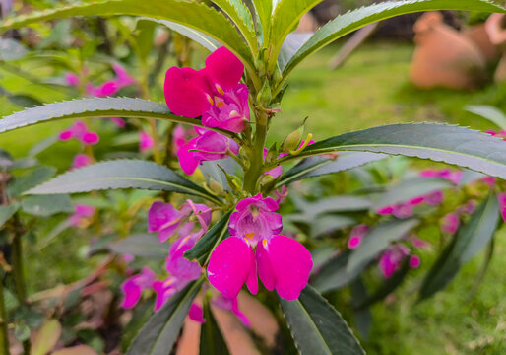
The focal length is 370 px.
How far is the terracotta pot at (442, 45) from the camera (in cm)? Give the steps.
Opposite edges: (439, 11), (439, 86)
True span ≈ 17.2 cm
Span in the image = 86 - 11 = 75 px
Depth = focal length * true span / span in the image = 370 * 17.2 / 75 = 84.9 cm
